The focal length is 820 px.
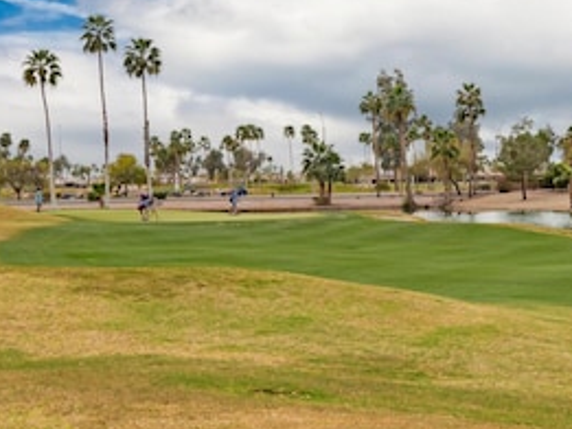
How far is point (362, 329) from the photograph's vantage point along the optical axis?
18575 mm

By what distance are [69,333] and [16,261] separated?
64.7 ft

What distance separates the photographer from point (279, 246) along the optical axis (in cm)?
4349

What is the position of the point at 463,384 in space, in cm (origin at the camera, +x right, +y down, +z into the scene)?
(309, 294, 1411)

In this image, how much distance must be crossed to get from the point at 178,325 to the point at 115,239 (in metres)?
27.2

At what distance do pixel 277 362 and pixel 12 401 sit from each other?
19.8 feet

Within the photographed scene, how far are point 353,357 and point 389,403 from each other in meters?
4.68

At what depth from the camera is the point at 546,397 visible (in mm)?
13070

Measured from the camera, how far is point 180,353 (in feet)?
51.5

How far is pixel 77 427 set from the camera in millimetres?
8892

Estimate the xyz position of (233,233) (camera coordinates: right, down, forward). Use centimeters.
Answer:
(-311, 113, 5092)

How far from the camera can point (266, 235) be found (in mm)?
49796

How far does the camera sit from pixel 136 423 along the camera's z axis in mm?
9067

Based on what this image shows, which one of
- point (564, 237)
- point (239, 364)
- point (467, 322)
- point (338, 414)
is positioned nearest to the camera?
point (338, 414)

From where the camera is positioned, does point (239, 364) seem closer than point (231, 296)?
Yes

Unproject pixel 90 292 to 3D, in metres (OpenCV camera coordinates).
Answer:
(-4.61, 1.85, 20.27)

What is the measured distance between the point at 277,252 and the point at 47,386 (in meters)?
29.0

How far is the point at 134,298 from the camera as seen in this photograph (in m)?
20.1

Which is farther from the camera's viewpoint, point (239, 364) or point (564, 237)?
point (564, 237)

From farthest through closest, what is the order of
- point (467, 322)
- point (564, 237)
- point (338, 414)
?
point (564, 237), point (467, 322), point (338, 414)

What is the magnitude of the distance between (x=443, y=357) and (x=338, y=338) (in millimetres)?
2522

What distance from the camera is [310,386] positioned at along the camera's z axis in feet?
41.7

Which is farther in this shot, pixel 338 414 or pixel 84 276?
pixel 84 276
